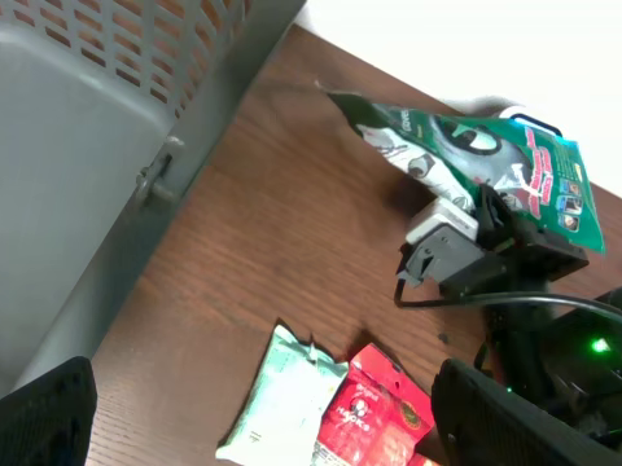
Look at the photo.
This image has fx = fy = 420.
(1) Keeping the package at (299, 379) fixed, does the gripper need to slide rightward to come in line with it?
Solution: Yes.
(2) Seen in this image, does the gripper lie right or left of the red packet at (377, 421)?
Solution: Left.
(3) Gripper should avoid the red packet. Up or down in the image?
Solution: Up.
